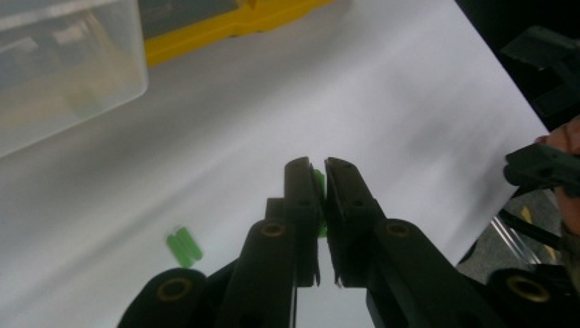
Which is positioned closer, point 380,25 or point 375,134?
point 375,134

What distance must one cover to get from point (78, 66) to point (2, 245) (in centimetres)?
11.7

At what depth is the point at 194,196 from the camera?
0.723 ft

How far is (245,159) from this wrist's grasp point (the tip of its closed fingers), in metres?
0.135

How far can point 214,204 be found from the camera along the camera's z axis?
0.734ft

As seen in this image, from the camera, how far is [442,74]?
1.125ft

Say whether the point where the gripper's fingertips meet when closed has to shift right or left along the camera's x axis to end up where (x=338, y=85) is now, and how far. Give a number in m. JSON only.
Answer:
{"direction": "right", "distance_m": 0.037}

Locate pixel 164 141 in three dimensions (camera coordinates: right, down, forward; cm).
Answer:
(-9.4, -1.7, 22.2)

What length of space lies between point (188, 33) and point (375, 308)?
0.225 m

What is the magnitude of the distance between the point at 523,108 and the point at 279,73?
32.9cm

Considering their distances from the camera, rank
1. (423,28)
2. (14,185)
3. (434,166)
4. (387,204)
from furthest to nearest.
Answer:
1. (423,28)
2. (434,166)
3. (387,204)
4. (14,185)

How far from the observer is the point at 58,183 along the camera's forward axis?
0.631ft

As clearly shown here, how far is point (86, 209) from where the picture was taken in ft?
0.638

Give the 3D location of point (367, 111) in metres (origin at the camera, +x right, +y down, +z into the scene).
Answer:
(0.076, -0.052, 0.294)

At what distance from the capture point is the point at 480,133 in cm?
34.1

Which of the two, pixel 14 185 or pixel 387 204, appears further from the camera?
pixel 387 204

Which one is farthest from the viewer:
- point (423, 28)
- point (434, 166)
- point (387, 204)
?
point (423, 28)

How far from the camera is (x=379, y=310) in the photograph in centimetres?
7.1

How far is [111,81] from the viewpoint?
0.662 feet

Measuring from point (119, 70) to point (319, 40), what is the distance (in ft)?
0.599

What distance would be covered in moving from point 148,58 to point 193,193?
4.04 inches

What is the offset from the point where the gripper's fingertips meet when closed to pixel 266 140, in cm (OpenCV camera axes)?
(-3.0, -2.8, 13.7)

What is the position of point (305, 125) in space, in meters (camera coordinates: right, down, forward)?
(0.014, -0.035, 0.267)

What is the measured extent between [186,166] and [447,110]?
0.285 metres

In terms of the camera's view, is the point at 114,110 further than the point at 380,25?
No

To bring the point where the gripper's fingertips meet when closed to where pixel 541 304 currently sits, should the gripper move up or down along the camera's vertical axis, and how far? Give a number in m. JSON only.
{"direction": "down", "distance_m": 0.018}

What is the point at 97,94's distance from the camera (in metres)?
0.201
